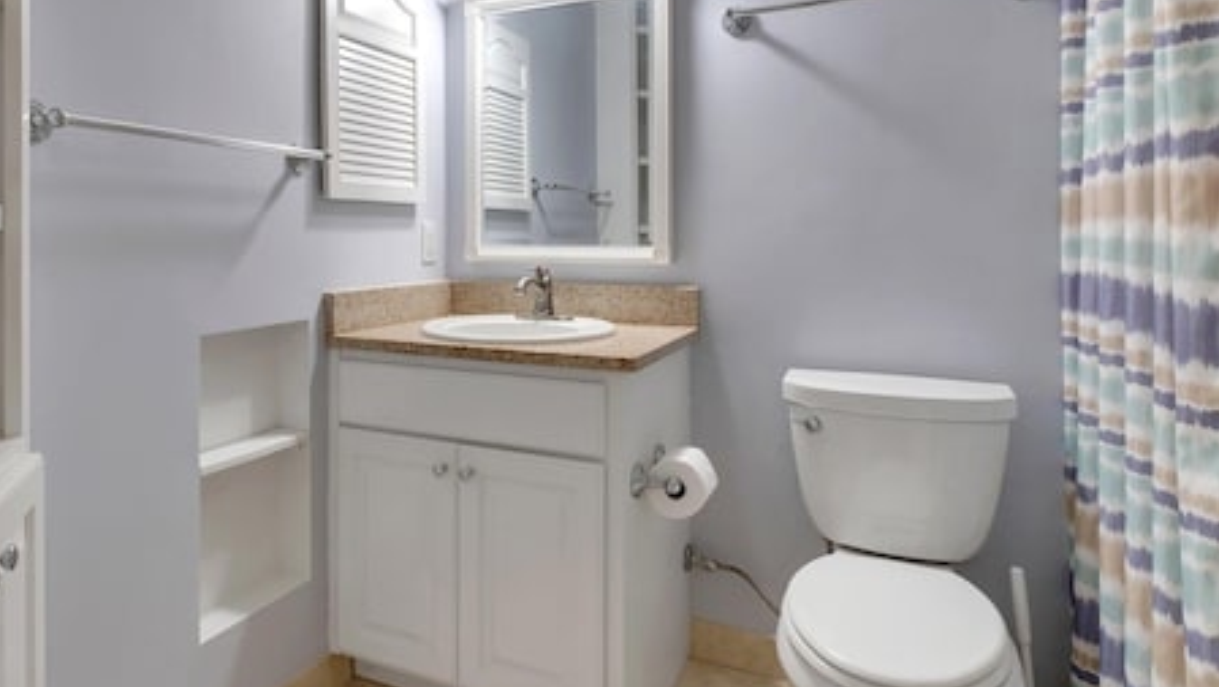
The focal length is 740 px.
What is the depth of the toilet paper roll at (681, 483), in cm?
159.8
